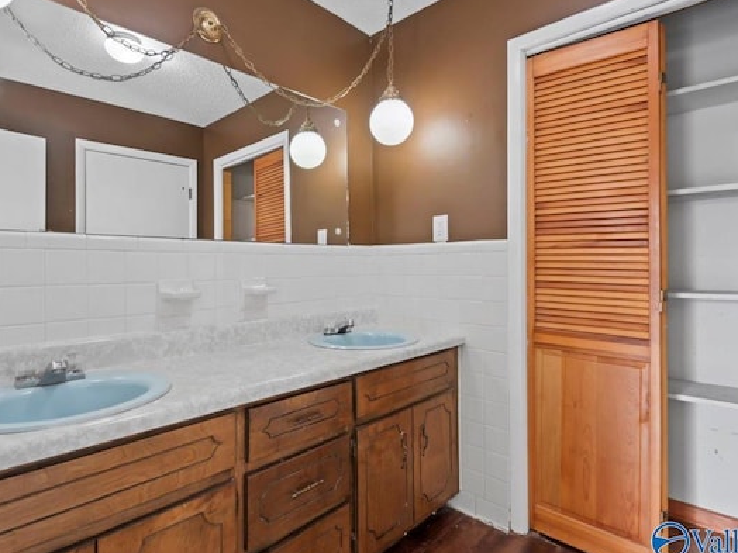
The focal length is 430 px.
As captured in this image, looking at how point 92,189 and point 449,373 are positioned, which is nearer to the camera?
point 92,189

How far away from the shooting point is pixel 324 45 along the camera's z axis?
2218mm

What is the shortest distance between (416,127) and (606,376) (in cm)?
148

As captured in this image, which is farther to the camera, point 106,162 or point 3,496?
point 106,162

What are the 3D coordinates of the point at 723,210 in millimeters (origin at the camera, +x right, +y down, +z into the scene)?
(1507, -284, 1907)

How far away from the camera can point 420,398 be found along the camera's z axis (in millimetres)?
1805

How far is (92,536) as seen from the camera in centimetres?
87

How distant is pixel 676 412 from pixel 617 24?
66.4 inches

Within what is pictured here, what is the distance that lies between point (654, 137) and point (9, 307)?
221 cm

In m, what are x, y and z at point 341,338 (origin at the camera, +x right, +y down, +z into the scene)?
(-0.13, 0.29, 2.02)

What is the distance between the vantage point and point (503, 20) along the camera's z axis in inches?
77.2

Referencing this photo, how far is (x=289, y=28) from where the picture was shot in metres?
2.05

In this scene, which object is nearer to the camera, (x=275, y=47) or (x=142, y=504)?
(x=142, y=504)

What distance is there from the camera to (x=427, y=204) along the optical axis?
88.1 inches

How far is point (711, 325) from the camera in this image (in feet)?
6.39

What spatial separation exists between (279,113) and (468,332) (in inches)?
54.2

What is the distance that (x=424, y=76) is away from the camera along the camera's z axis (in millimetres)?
2244

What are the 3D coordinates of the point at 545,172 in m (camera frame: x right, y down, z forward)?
(0.75, -0.45, 1.86)

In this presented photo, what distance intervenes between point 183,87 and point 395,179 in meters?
1.17

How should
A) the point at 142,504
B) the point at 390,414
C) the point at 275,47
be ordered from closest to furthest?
1. the point at 142,504
2. the point at 390,414
3. the point at 275,47

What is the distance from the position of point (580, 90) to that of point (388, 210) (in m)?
1.06

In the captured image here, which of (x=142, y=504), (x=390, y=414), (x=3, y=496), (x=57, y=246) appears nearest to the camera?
(x=3, y=496)

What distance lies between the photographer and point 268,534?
122 cm
